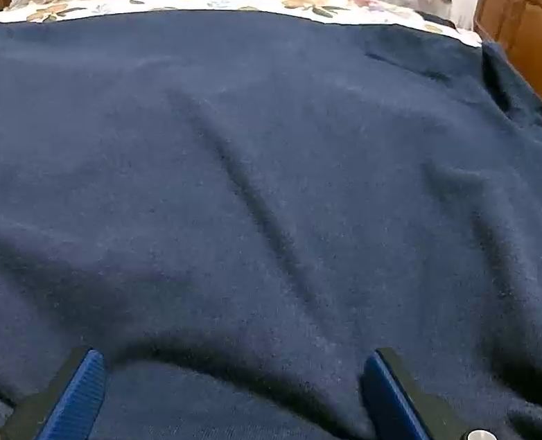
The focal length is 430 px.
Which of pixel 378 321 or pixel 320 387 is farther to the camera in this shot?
pixel 378 321

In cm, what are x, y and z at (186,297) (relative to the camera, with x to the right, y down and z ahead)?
(-2.5, 2.3, 12.5)

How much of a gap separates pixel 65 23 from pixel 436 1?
6.628ft

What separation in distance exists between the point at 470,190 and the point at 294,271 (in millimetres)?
78

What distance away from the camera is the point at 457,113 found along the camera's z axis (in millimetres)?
210

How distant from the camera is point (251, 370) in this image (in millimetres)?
111

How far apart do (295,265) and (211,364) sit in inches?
1.72

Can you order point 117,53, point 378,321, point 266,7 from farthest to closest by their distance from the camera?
point 266,7 > point 117,53 > point 378,321

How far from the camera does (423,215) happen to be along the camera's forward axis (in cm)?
15.7

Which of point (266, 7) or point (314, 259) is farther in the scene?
point (266, 7)

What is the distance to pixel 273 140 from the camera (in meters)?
0.181

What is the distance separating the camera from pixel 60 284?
0.119 m

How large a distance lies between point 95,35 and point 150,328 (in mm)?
234

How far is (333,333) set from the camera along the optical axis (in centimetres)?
12.4

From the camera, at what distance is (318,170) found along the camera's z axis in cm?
17.0

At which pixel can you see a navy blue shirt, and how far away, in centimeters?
[223, 200], 15.8 centimeters

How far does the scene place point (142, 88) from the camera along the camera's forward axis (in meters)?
0.209

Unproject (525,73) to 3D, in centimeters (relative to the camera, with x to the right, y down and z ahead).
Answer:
(104.0, -60.2, 145.1)
